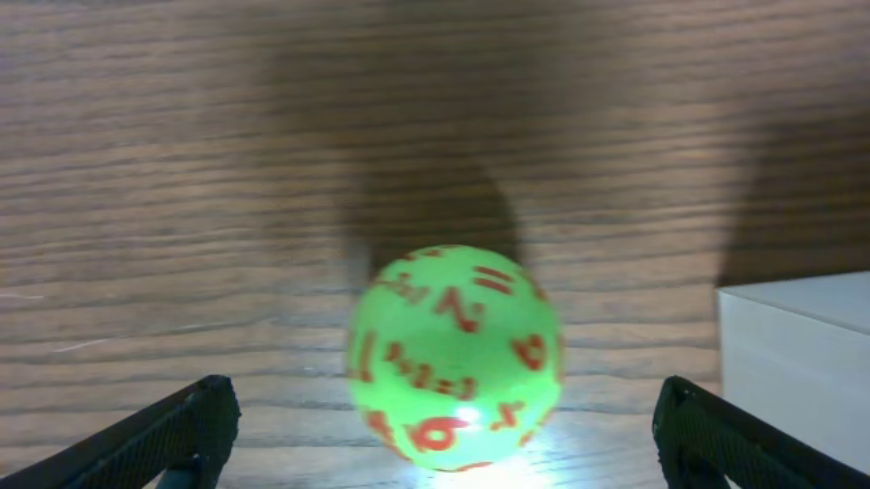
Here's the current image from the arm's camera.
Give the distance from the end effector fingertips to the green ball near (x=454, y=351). Around 1.4 cm, I'd say.
